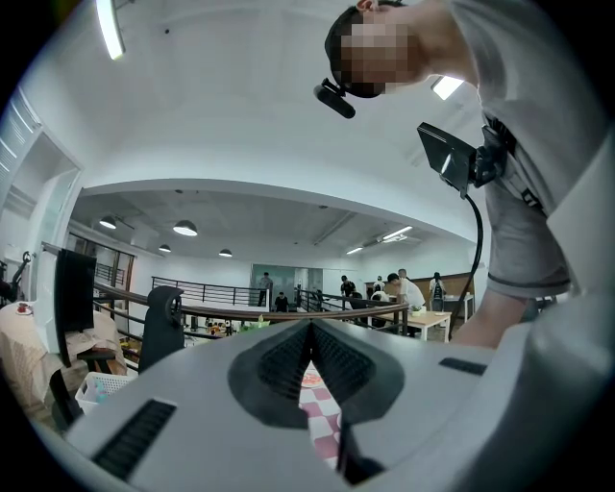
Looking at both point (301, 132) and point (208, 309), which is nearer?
point (208, 309)

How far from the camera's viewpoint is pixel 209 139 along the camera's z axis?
1276mm

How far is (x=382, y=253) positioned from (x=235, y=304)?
20.833 ft

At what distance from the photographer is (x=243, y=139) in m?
1.375

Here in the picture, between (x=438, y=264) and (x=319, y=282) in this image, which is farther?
(x=319, y=282)

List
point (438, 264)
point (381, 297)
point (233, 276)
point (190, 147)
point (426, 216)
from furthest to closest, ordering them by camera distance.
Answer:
point (233, 276), point (438, 264), point (381, 297), point (426, 216), point (190, 147)

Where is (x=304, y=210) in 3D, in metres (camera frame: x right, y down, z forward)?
(-0.102, -0.972, 3.925)

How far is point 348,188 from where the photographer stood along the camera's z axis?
5.111 ft

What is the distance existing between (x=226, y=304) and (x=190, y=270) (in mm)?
1959

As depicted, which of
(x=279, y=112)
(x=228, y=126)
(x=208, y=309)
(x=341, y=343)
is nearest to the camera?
(x=341, y=343)

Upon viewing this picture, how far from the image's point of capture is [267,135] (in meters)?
1.468

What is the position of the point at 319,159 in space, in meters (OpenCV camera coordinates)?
(0.138, -1.033, 1.563)

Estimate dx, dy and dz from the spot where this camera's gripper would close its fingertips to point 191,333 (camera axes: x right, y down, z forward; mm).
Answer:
(-921, 639, 746)

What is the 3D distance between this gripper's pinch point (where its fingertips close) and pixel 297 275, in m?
6.097

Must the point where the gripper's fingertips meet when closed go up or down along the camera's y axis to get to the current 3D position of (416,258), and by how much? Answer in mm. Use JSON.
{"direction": "down", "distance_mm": 362}

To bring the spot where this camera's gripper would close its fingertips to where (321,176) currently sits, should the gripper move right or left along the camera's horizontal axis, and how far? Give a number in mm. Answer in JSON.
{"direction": "right", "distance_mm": 141}

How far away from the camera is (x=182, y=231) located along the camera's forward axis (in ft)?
7.931

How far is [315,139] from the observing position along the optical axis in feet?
5.356

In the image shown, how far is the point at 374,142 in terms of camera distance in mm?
1959

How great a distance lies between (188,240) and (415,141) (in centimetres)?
747.1

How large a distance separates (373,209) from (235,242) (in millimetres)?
5213

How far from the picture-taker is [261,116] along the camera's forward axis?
151.5 centimetres

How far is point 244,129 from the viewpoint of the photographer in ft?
4.633

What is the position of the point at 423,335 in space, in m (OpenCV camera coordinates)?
(1.400, 1.092, 1.316)

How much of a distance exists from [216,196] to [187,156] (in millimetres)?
2246

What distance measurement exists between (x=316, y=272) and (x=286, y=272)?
1.251 meters
